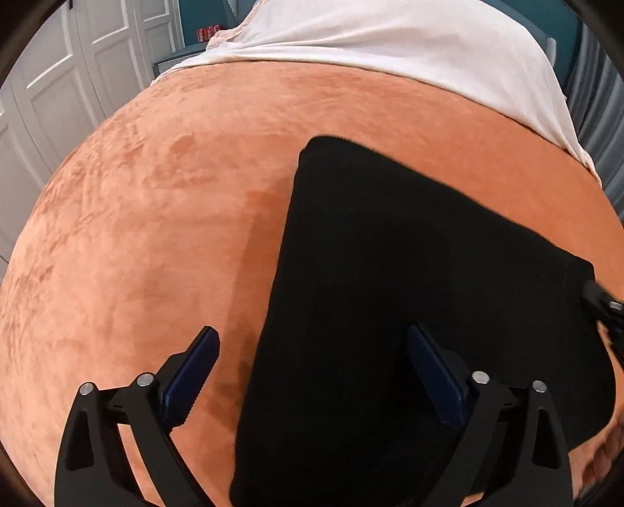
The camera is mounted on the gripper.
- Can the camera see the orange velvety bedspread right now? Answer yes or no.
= yes
